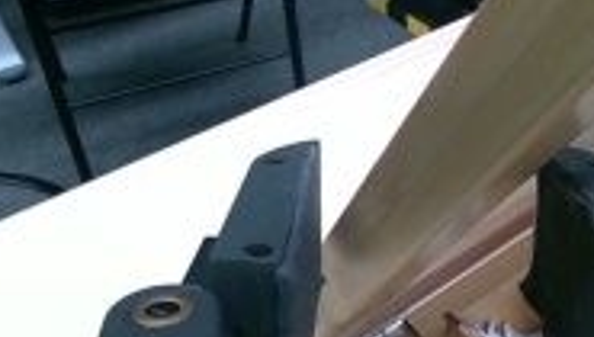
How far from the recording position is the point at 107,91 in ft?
5.224

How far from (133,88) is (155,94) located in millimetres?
59

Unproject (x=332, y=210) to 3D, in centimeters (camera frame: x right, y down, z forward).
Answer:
(2.1, 2.4, 40.3)

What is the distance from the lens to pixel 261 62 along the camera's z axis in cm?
165.3

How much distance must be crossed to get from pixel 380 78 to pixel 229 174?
14.1cm

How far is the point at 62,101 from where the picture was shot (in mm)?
1216

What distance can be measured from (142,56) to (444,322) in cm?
153.5

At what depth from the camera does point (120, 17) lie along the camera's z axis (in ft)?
6.006

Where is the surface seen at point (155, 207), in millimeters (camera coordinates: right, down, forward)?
(-80, 22, 414)

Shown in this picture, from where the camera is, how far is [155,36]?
1.758m

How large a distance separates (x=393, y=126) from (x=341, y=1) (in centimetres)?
144.4

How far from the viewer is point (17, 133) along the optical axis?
58.66 inches

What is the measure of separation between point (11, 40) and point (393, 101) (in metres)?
1.483

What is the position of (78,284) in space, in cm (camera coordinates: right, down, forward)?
(-11.1, 6.0, 37.3)

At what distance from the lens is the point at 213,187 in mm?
423

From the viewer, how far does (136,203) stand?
416mm

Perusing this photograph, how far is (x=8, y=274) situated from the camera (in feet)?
1.252
